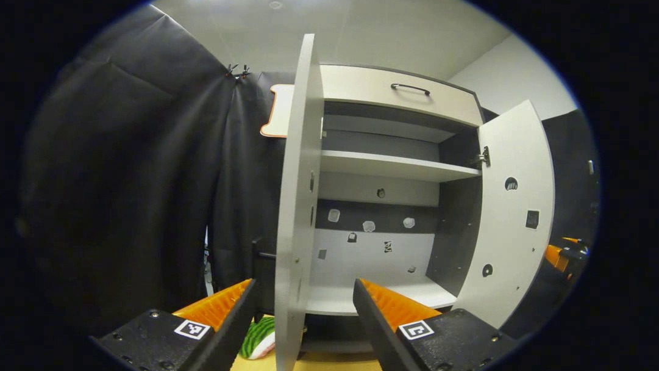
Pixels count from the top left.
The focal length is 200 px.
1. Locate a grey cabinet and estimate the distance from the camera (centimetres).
x=398, y=91, 45 cm
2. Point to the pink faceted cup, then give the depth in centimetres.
I can't tell, because I don't see any pink faceted cup.
